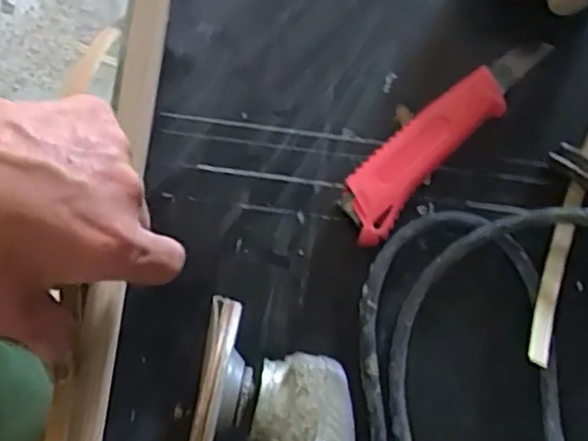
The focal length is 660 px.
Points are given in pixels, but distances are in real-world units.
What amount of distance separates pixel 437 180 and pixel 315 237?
0.081 m

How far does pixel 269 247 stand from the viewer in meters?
0.397

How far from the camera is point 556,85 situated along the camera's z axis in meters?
0.416

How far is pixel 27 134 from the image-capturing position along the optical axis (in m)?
0.284

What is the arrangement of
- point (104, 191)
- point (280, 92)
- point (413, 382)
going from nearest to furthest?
1. point (104, 191)
2. point (413, 382)
3. point (280, 92)

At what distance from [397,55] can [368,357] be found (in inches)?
7.32

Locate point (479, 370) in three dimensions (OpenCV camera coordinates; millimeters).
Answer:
(106, 85, 377)

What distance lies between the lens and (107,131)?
0.304 m

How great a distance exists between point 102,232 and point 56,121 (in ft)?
0.179

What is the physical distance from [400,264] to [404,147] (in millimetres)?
68

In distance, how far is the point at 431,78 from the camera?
1.343 ft

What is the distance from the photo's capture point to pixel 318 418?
0.310m

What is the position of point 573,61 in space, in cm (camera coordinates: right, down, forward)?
(17.5, -9.9, 41.5)

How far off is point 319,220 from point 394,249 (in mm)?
49

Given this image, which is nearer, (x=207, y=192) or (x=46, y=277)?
(x=46, y=277)

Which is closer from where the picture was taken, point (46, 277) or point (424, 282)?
point (46, 277)

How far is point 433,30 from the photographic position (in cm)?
42.0

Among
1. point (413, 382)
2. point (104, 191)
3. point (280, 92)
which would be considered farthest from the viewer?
point (280, 92)

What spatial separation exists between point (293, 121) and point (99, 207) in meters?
0.160

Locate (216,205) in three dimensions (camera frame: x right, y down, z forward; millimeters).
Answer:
(-47, -9, 404)

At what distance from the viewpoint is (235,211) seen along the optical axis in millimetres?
403

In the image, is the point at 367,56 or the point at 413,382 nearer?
the point at 413,382

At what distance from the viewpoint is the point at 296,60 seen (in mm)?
413
